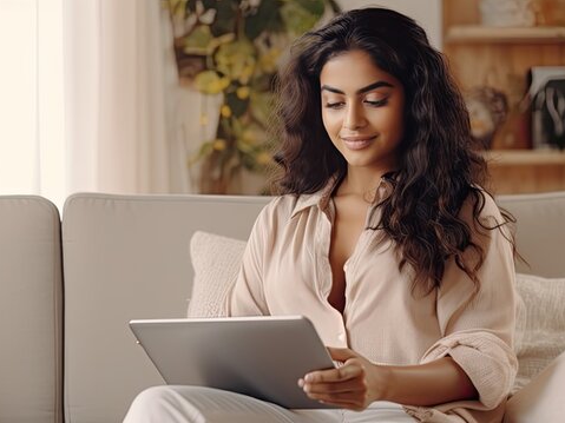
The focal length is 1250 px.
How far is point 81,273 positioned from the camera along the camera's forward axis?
2457 mm

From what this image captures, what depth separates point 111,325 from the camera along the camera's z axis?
7.91 ft

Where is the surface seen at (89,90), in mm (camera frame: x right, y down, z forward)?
(-584, -367, 3769)

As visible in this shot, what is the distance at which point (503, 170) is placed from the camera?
4.52 m

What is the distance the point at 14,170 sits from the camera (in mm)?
3527

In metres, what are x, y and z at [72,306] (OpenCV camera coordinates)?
(-0.41, 0.19, 2.45)

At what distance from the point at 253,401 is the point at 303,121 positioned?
1.81 feet

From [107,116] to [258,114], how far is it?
2.02 feet

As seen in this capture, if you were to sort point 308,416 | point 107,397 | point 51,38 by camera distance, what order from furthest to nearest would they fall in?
point 51,38 > point 107,397 > point 308,416

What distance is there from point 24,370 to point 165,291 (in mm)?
311

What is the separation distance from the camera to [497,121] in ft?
14.4

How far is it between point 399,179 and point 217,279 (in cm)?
47

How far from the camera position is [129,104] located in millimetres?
3905

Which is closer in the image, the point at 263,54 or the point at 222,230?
the point at 222,230

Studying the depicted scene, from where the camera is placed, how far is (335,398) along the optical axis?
1.64 m

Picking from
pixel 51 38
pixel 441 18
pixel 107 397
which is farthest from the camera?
pixel 441 18

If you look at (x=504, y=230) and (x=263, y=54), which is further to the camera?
(x=263, y=54)

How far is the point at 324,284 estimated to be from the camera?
6.57 feet

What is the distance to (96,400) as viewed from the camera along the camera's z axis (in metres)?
2.39

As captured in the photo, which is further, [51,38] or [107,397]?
[51,38]

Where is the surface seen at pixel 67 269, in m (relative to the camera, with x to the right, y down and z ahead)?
(-0.43, 0.11, 2.48)

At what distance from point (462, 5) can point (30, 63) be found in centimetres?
169

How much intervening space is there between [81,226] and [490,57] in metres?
2.37
